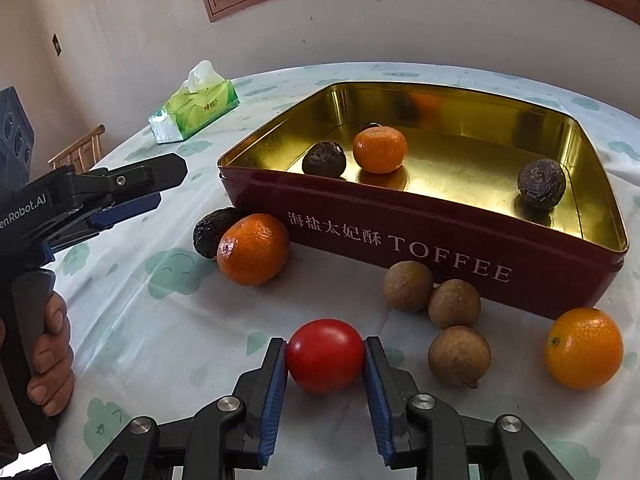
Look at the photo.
Operator: Out of the small dark fruit near (540, 179) and the red tomato near (325, 351), which is closer in?
Robot: the red tomato
Operator: Is the orange near (253, 249) more than 18 millimetres in width? Return a boolean.
Robot: true
Operator: Grasp planning: width of the red tomato near (325, 351)?
Robot: 30 millimetres
Operator: Please determine how far apart the red tomato near (325, 351) and the orange near (253, 249) are.
Robot: 67 millimetres
Operator: In this picture, how far from the camera is the orange near (253, 249)?
Robot: 145 millimetres
